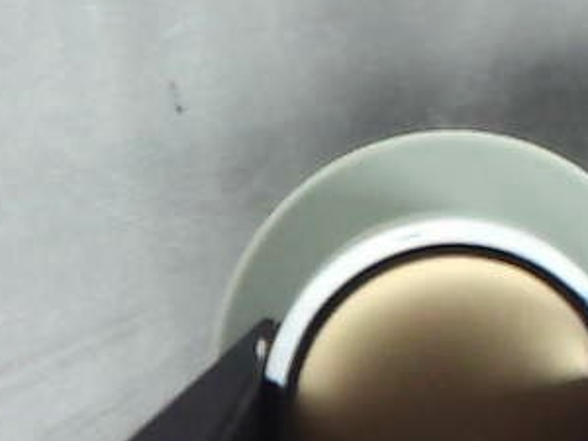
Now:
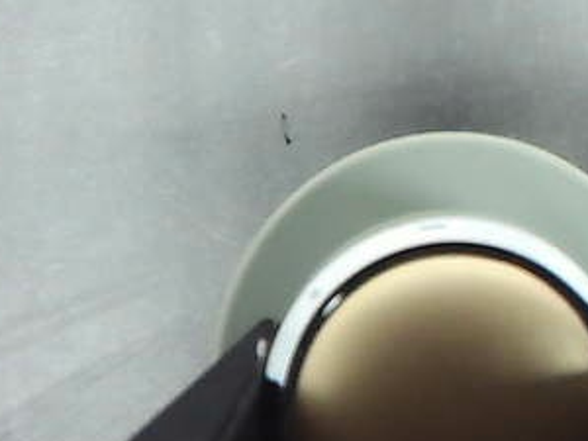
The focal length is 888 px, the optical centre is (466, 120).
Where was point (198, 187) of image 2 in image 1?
[92, 171]
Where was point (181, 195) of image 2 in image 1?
[74, 181]
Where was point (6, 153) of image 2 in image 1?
out of view
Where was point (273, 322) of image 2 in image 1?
on the gripper
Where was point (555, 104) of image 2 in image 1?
[451, 50]
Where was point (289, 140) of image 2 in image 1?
[181, 114]
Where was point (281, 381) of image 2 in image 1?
on the gripper
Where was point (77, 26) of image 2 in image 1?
out of view
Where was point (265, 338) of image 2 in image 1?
on the gripper
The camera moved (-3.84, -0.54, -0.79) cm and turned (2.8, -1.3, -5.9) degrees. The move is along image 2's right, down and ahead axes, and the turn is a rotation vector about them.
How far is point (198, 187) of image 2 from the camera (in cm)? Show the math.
Same point in image 1: (92, 171)
Lens distortion: small
Without the rotation = (92, 171) rotated by (-2.8, 1.3, 5.9) degrees = (109, 176)
Parallax in x = 109 − 198 = -89 px
Pixels from centre = 109 − 466 = -357 px
Depth = (focal length × move right − pixels from centre × move ahead) ÷ parallax = (888 × (-3.84) − (-357) × (-0.79)) ÷ (-89) = (-3409.92 − 282.03) ÷ (-89) = -3691.95 ÷ (-89) = 41.5 cm
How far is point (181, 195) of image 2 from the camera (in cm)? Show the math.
Same point in image 1: (74, 181)
Lens distortion: small
Without the rotation = (74, 181) rotated by (-2.8, 1.3, 5.9) degrees = (90, 184)
Parallax in x = 90 − 181 = -91 px
Pixels from centre = 90 − 466 = -376 px
Depth = (focal length × move right − pixels from centre × move ahead) ÷ parallax = (888 × (-3.84) − (-376) × (-0.79)) ÷ (-91) = (-3409.92 − 297.04) ÷ (-91) = -3706.96 ÷ (-91) = 40.7 cm
